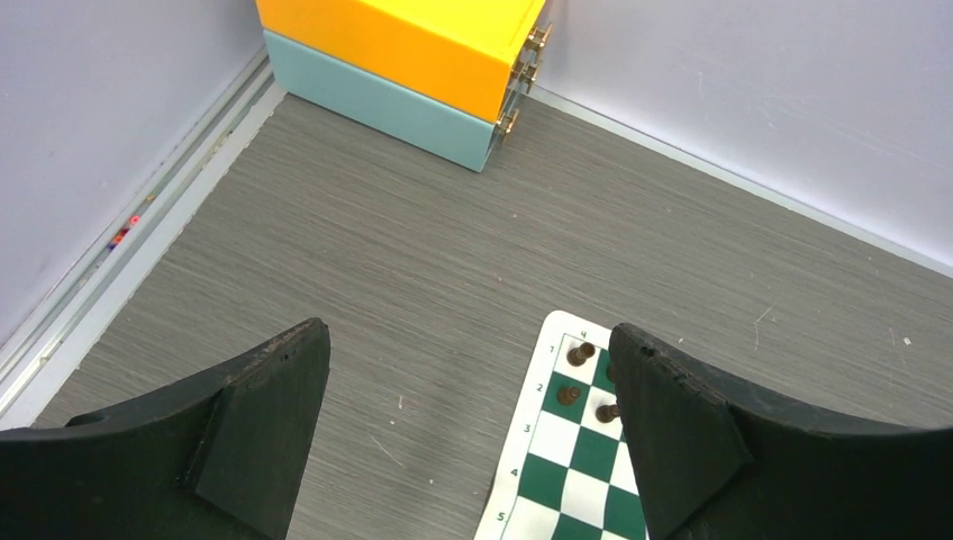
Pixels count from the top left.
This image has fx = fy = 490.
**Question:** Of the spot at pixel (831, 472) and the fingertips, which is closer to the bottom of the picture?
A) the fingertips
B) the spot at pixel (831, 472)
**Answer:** B

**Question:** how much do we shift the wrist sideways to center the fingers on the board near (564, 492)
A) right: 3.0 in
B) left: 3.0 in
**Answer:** A

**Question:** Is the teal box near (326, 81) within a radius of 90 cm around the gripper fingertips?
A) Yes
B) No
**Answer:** A

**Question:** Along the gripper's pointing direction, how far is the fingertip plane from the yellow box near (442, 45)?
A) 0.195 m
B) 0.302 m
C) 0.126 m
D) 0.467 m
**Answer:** B

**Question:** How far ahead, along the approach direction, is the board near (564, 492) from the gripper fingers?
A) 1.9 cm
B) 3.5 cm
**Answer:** B

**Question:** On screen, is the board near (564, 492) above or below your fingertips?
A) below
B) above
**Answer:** A

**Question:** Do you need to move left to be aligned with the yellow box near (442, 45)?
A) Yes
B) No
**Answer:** A

